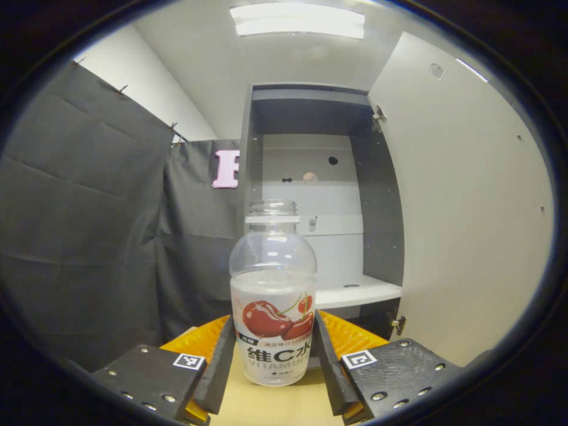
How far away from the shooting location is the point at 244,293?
0.327 feet

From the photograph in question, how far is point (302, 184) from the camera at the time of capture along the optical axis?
1.451ft

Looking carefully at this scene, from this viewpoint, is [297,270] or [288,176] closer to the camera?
[297,270]

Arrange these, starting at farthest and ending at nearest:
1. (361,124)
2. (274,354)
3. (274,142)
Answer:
(274,142) → (361,124) → (274,354)

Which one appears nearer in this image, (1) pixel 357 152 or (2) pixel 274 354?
(2) pixel 274 354

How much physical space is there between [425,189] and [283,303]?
20.8cm

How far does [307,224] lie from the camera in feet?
1.394

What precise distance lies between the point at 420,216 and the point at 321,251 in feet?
0.853

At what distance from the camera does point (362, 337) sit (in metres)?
0.084

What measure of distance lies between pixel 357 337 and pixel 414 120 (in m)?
0.270

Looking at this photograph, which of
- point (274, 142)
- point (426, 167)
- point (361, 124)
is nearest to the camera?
point (426, 167)

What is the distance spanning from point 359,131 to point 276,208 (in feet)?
1.271

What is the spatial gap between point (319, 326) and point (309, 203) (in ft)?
1.144

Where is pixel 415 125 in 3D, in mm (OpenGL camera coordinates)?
(172, 128, -176)

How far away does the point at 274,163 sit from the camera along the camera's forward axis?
1.481 ft

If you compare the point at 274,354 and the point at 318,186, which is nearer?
the point at 274,354

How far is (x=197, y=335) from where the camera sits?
90 millimetres

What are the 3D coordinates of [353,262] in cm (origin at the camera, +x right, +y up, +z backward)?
(16.5, -13.1, -41.0)

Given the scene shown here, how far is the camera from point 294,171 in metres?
0.448

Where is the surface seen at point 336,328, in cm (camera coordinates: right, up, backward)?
(3.7, -8.6, -10.0)

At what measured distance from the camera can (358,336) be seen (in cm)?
8.6

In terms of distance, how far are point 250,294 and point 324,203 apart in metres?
0.364

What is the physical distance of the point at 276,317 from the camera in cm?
9.4
